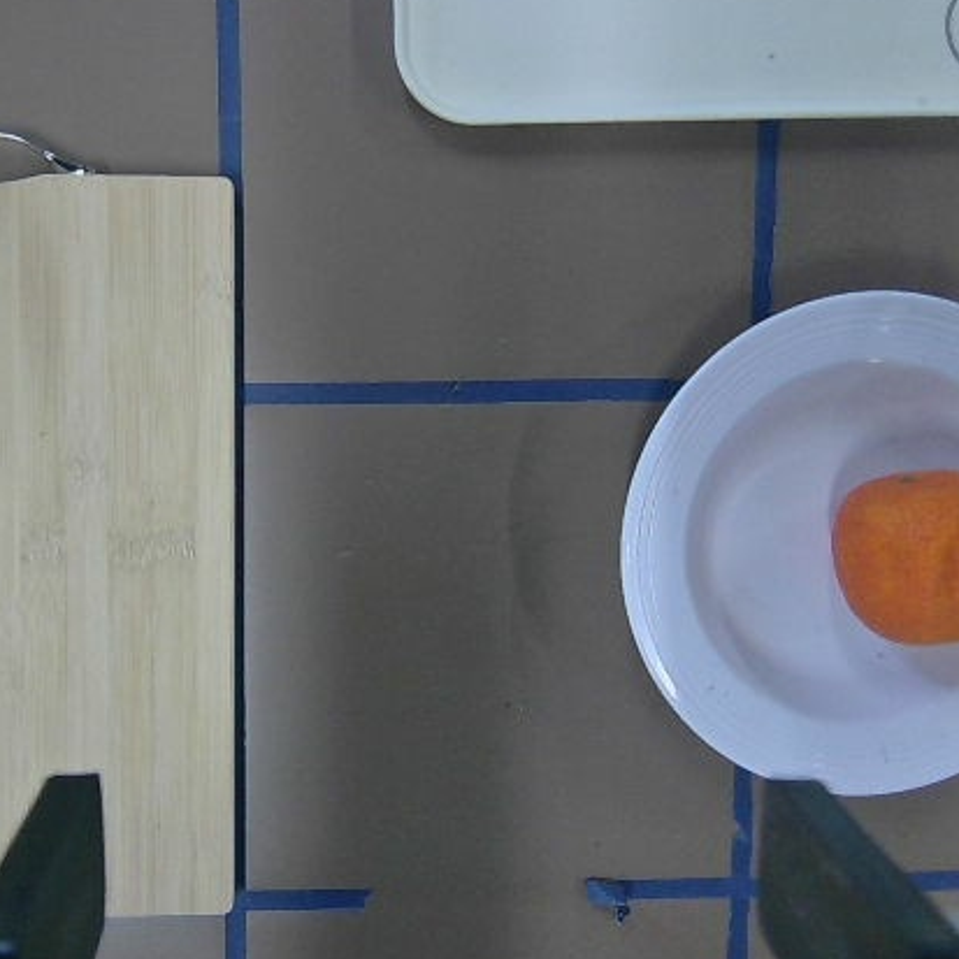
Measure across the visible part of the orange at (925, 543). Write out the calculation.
True size: about 7.1 cm
Edges: (914, 471), (942, 641)
Size in pixels = sqrt((942 - 914)^2 + (641 - 471)^2) = 172 px
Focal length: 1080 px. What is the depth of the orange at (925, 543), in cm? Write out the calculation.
Distance from the camera = focal length * true size / size in pixels = 1080 * 7.1 / 172 = 44.6 cm
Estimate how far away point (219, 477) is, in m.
0.48
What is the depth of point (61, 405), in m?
0.47
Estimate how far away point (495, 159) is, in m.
0.48
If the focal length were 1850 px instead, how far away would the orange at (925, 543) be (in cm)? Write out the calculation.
Distance from the camera = focal length * true size / size in pixels = 1850 * 7.1 / 172 = 76.4 cm
